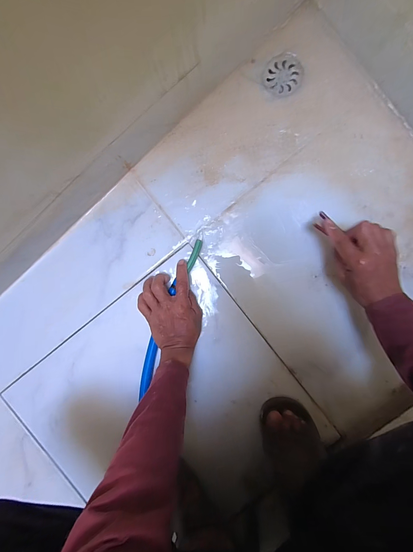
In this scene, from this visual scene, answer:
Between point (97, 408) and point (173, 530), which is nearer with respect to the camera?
point (173, 530)

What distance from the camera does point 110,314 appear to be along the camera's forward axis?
0.519 meters

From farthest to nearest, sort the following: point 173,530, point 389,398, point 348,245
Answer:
1. point 389,398
2. point 173,530
3. point 348,245

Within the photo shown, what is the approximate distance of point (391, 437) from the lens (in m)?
0.382

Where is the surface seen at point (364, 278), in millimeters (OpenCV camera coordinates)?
(235, 3, 384)

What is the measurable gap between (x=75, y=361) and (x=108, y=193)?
0.342 m

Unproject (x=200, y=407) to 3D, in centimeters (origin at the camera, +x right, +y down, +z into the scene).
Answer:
(-1.3, 26.0, 51.0)

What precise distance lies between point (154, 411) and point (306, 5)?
71.7 cm

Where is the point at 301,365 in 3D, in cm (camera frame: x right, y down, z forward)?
(18.5, 17.4, 50.3)

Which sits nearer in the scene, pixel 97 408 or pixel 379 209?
pixel 379 209

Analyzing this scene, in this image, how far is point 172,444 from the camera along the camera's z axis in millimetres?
344

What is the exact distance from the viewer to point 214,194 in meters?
0.498

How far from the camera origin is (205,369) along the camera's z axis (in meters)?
0.515

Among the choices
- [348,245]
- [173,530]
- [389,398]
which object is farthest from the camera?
[389,398]

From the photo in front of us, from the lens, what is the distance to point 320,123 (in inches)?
19.02

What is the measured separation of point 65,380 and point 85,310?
0.149m

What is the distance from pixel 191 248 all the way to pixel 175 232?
0.045m

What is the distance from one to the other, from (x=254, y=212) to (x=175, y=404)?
358mm

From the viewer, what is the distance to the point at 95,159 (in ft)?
1.371

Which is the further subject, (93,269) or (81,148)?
(93,269)

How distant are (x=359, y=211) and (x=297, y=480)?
1.615ft

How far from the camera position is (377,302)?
386 mm

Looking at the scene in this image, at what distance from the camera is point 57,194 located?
40.4 centimetres
